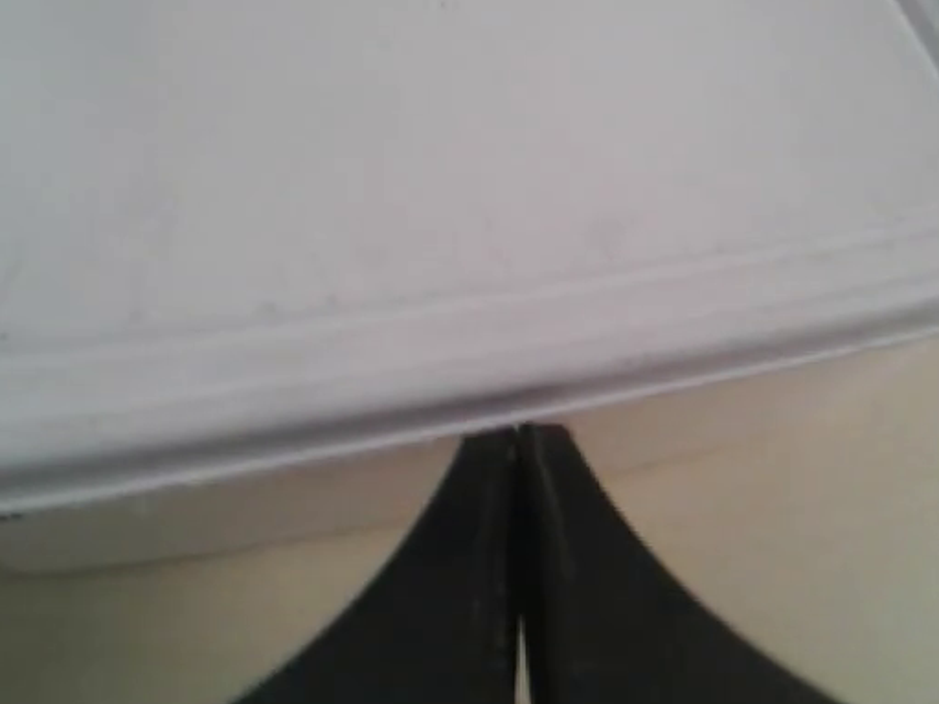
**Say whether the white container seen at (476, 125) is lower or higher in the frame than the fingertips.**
higher

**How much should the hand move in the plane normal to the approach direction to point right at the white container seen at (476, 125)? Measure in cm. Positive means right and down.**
-0.6, -4.3

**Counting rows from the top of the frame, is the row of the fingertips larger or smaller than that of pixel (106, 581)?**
smaller

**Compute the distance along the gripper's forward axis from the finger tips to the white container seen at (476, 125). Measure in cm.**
2.9

